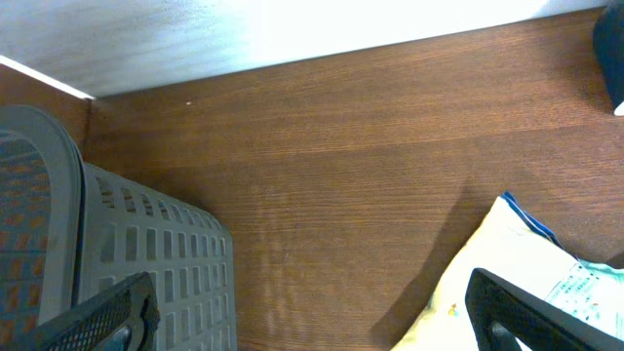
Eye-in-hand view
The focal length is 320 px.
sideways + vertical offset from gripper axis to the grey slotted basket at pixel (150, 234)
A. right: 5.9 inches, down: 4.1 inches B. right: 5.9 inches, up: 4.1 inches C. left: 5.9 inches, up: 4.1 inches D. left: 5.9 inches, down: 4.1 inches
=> D
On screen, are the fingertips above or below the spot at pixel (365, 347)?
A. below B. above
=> B
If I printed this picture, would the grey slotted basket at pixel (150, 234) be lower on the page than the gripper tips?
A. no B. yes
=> A
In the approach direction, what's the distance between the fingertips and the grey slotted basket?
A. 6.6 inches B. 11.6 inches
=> A
